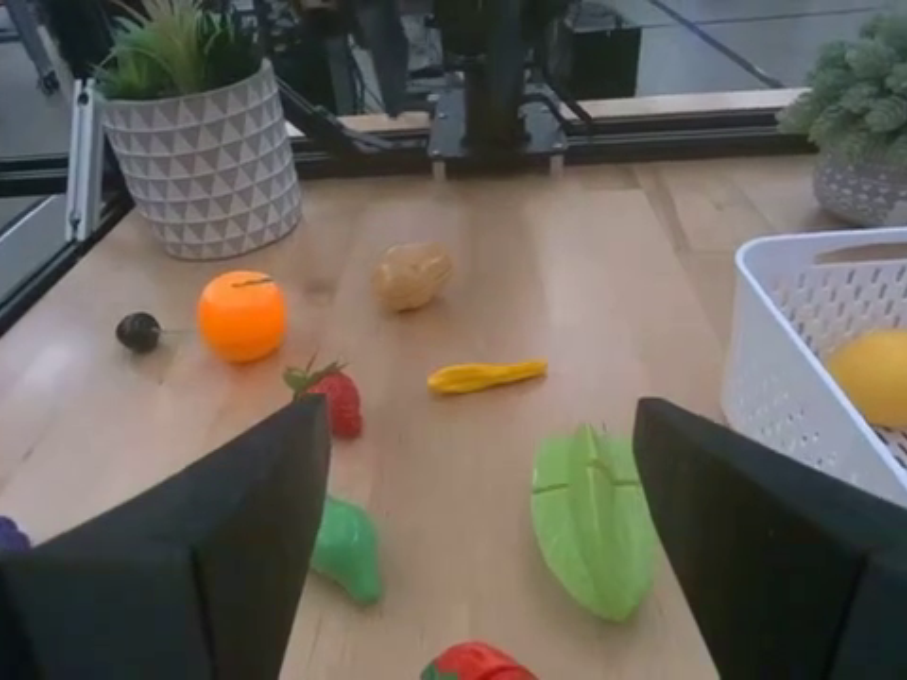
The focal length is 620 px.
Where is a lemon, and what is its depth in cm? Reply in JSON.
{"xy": [900, 371], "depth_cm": 26.7}
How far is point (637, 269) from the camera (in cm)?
42.3
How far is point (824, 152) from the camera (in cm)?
42.8
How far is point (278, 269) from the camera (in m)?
0.465
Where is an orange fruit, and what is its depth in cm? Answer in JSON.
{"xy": [240, 310], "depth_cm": 35.1}
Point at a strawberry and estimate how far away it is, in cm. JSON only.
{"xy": [327, 380], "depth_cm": 31.1}
